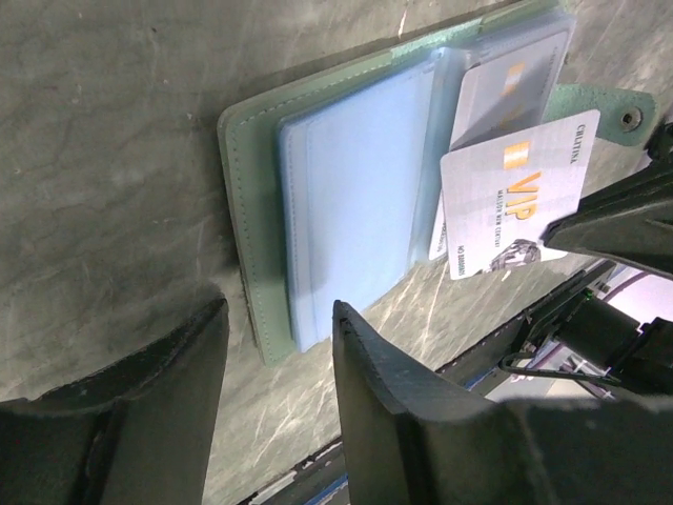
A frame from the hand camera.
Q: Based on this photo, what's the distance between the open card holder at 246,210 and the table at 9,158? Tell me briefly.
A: Looks like 2.2in.
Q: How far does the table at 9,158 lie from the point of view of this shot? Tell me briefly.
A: Looks like 3.3in.
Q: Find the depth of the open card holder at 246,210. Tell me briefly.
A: Maybe 4.9in.
